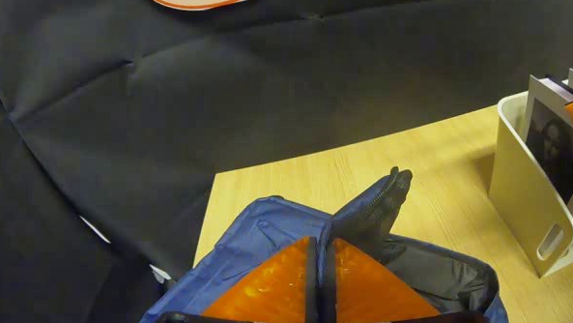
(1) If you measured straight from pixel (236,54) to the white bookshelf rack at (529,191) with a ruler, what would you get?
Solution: Approx. 530 millimetres
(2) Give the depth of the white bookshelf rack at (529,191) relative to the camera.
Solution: Approx. 324 millimetres
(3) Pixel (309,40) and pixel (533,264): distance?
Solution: Approx. 559 millimetres
